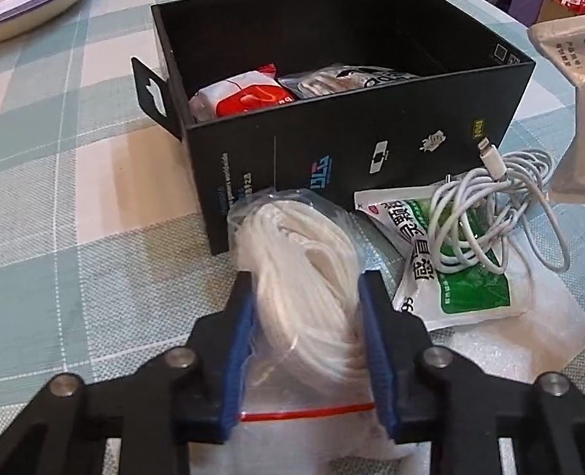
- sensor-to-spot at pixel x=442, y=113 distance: 16 cm.
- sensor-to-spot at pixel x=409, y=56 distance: 25 cm.
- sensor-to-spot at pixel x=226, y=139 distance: 13 cm.
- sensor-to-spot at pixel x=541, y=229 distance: 19 cm.
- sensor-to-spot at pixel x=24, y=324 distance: 15 cm.
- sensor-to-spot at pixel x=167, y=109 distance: 16 cm.
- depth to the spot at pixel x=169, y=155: 22 cm.
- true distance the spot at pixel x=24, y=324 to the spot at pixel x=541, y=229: 27 cm.
